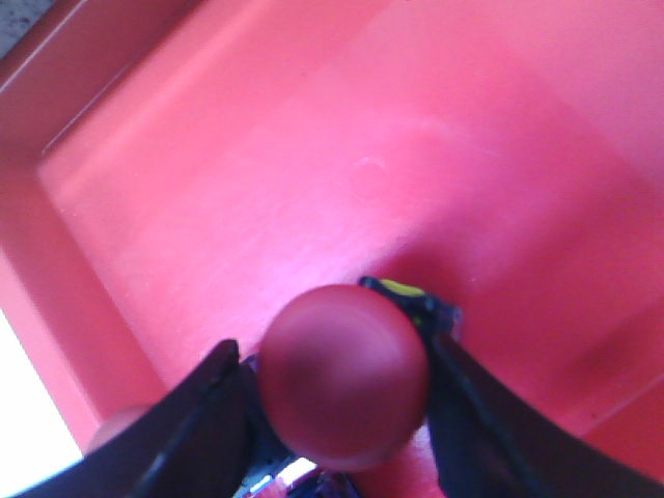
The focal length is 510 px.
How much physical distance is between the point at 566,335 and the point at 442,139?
76 mm

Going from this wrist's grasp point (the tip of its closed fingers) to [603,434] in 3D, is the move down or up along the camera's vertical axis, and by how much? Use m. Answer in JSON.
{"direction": "down", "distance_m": 0.027}

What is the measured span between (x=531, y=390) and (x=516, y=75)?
10.4 centimetres

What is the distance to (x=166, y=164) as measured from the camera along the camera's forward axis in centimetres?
20.8

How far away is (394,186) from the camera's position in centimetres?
18.1

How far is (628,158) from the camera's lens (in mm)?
161

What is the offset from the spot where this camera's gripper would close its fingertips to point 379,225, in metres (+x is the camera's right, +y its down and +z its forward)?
(0.015, -0.036, 0.065)

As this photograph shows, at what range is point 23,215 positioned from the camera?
0.689 feet

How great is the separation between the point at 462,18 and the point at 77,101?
0.155 metres

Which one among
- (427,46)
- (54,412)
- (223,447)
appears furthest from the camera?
(54,412)

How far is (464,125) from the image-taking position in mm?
176

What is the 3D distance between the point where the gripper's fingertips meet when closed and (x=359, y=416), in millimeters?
16

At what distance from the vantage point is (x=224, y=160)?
20.1cm

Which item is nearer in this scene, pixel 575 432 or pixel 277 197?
pixel 575 432

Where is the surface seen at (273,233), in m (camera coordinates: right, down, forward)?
(-0.021, -0.001, 0.192)

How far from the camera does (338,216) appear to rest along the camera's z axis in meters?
0.186

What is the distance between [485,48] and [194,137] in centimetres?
11.4

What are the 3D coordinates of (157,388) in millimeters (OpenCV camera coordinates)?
(-66, 58, 197)

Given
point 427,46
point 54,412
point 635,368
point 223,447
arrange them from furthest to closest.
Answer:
point 54,412 → point 427,46 → point 635,368 → point 223,447

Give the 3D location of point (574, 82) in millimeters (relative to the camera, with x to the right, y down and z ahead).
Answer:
(80, -50, 167)

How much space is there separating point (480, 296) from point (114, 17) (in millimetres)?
165

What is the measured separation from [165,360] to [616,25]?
198mm

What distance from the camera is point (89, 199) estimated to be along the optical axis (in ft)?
0.713

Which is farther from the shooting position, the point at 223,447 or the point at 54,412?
the point at 54,412

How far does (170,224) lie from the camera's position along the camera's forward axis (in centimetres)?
20.5

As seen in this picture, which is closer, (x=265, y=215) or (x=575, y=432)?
(x=575, y=432)

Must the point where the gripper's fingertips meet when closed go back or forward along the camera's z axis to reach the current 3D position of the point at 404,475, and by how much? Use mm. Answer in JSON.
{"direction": "forward", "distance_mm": 57}
